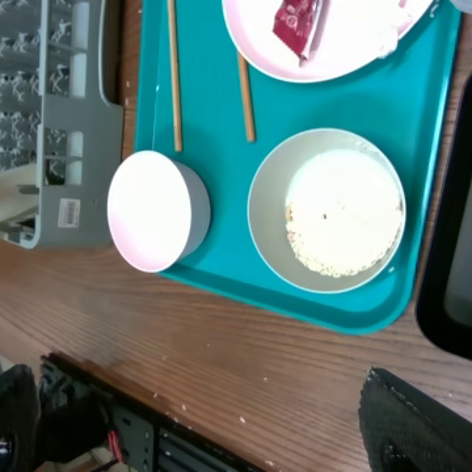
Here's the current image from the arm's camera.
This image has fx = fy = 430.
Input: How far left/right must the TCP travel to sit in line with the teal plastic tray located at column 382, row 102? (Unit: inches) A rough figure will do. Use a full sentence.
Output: Measured sideways from the fingers, the position of the teal plastic tray is 5 inches right.
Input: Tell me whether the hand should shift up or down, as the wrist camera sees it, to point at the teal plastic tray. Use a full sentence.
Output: In the camera picture, the vertical way to aim at the teal plastic tray is up.
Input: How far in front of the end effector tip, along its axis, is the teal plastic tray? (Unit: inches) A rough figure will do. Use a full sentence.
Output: Only counting the approach direction, the teal plastic tray is forward of the fingertip plane by 10 inches.
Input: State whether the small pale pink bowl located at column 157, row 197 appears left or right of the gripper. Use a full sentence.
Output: In the photo, the small pale pink bowl located at column 157, row 197 is found to the left of the gripper.
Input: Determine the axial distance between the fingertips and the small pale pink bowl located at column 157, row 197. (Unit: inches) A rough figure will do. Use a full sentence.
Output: In the pointing direction, the distance still to close between the jaws and the small pale pink bowl located at column 157, row 197 is 14 inches.
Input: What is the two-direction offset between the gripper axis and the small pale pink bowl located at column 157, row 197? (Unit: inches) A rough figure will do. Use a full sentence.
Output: The sideways and vertical offset from the gripper's axis to the small pale pink bowl located at column 157, row 197 is 2 inches left and 3 inches down.
